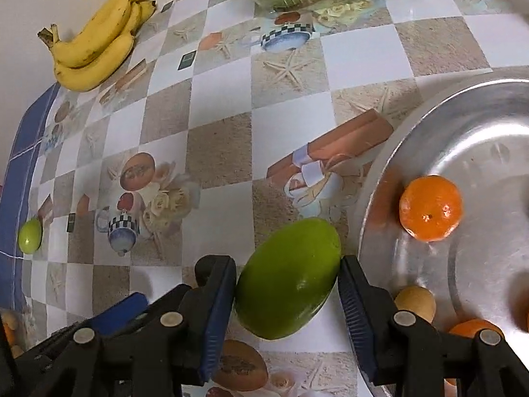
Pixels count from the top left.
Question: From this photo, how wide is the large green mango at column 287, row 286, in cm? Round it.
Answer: 3 cm.

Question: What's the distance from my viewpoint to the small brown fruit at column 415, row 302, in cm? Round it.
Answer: 14 cm.

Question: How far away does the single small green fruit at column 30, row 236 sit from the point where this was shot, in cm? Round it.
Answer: 31 cm.

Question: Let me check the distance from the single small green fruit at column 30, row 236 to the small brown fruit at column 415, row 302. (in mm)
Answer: 471 mm.

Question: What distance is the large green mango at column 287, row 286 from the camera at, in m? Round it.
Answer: 0.10 m.

